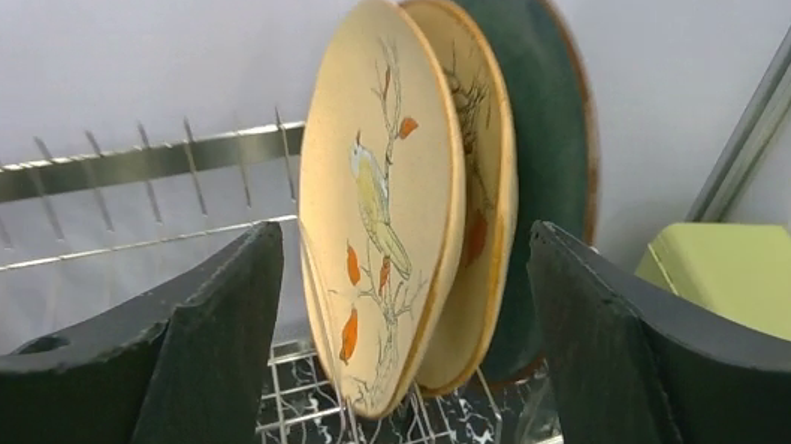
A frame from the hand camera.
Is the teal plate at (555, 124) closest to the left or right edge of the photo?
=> right
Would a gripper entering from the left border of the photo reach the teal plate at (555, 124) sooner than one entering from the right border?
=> no
